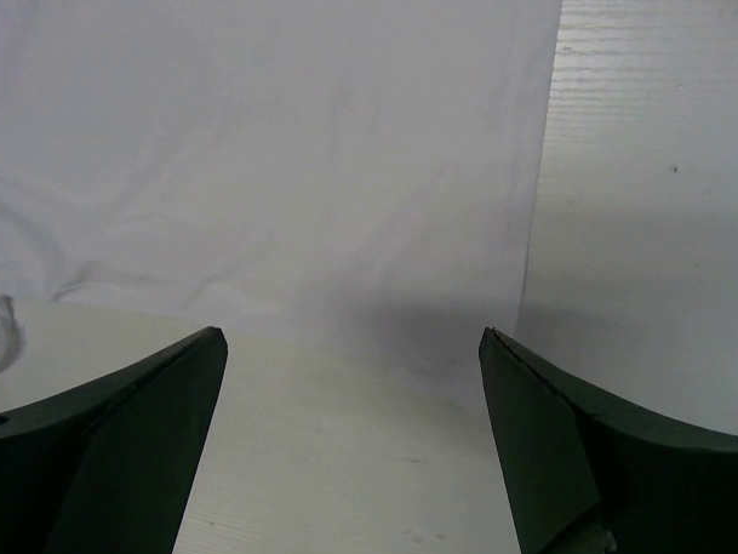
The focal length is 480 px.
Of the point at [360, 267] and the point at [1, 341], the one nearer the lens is the point at [360, 267].
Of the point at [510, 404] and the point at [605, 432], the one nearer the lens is the point at [605, 432].
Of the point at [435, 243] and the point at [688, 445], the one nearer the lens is the point at [688, 445].
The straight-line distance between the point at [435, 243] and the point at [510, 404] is 5.1 in.
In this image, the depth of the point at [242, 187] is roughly 10.4 in.
